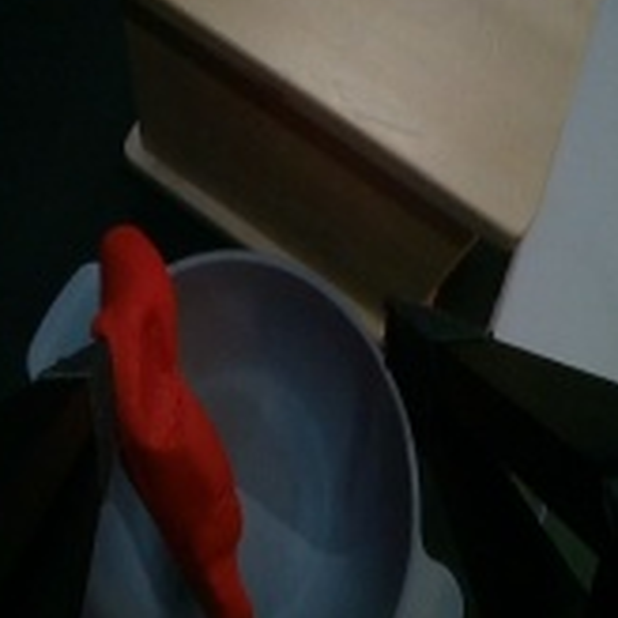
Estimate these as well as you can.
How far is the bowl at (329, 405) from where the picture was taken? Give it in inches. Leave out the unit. 10.1
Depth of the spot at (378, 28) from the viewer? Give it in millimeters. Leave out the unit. 176
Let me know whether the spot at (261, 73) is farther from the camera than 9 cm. yep
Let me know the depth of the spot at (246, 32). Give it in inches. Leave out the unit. 6.7
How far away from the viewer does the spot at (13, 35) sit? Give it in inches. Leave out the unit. 11.4
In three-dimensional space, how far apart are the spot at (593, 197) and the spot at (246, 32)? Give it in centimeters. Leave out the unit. 20.5
